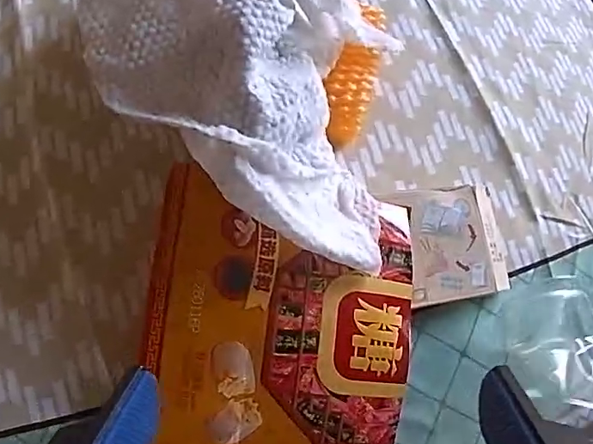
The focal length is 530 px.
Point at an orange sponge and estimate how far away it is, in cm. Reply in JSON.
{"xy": [357, 83], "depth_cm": 25.3}
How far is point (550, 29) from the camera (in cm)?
34.5
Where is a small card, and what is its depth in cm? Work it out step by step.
Position in the image: (452, 238)
Edges: (438, 189), (464, 299)
Size in the image = sqrt((464 - 438)**2 + (299 - 189)**2) = 113 px
Actual size ~ 5.5 cm
Depth = focal length * actual size / size in the image = 530 * 5.5 / 113 = 25.8 cm
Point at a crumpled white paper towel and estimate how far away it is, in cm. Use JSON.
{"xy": [220, 66], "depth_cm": 17.6}
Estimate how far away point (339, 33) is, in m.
0.215
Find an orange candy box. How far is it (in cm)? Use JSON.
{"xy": [272, 349], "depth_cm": 19.7}
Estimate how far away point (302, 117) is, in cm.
20.3
